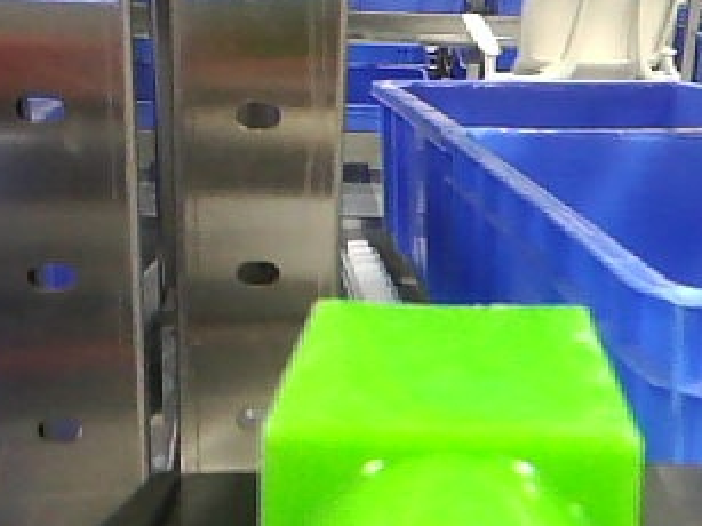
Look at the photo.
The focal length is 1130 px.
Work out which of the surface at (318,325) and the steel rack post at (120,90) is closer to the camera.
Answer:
the surface at (318,325)
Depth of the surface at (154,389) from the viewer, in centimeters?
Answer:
roughly 34.6 cm
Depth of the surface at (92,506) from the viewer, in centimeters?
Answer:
roughly 34.4 cm
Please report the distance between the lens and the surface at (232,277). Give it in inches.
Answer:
roughly 13.0 in
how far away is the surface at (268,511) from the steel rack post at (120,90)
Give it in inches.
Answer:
roughly 8.9 in
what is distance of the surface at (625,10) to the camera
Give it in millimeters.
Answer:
roughly 2590 mm
